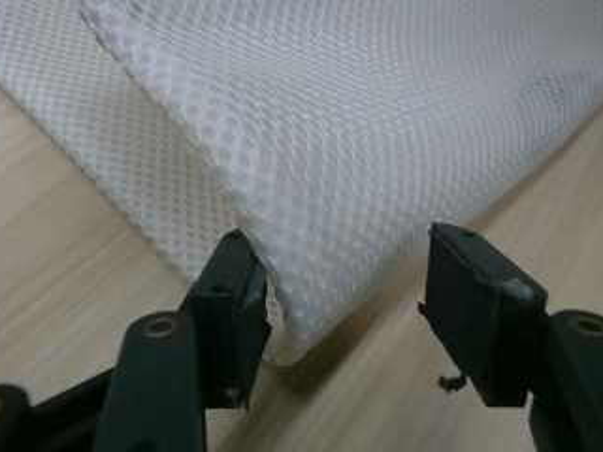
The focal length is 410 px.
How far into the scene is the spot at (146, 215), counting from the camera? roughly 5.4 in
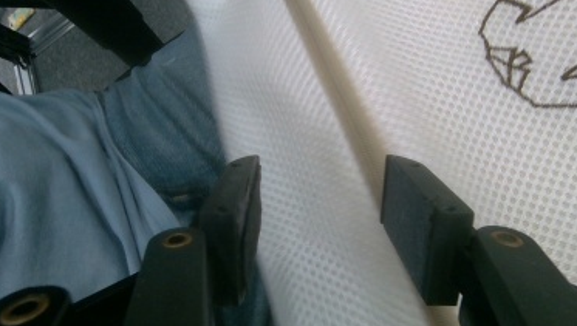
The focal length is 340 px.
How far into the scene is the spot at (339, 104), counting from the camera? roughly 6.6 in
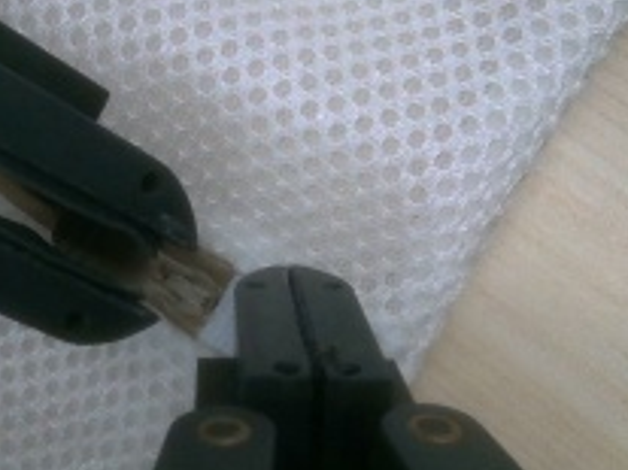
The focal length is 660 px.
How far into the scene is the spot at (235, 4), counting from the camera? roughly 4.2 in
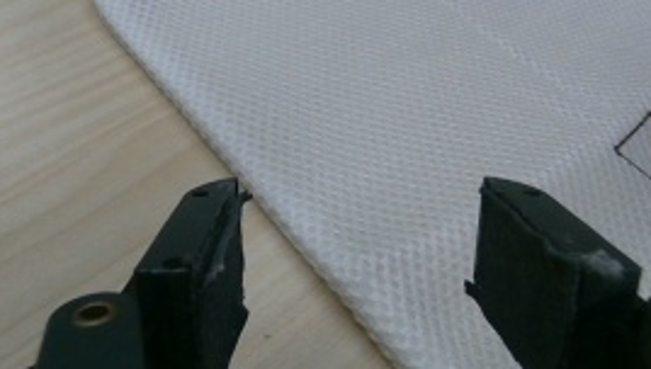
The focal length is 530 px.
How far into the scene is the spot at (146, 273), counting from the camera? roughly 2.8 in
